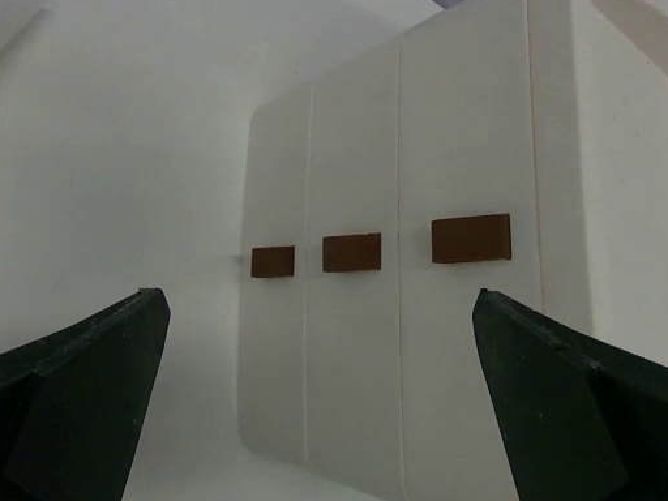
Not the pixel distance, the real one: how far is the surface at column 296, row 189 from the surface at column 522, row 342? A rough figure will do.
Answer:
24 cm
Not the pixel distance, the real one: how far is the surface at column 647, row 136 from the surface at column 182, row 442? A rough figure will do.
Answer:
33 cm
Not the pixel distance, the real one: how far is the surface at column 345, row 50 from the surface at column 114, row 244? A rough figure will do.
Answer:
28 cm
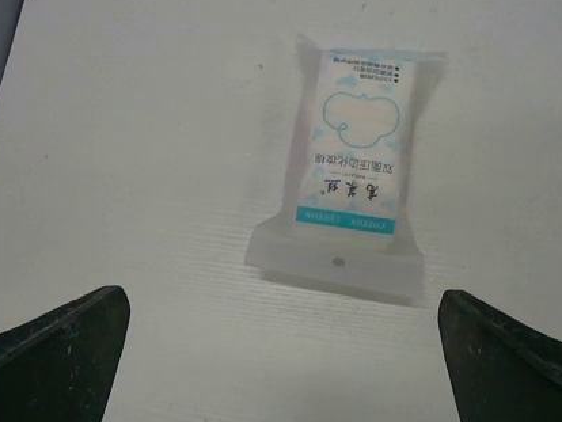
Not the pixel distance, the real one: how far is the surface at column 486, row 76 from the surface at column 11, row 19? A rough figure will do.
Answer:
38 cm
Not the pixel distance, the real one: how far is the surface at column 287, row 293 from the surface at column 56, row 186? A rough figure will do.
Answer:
18 cm
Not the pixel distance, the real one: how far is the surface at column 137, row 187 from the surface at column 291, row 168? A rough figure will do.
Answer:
11 cm
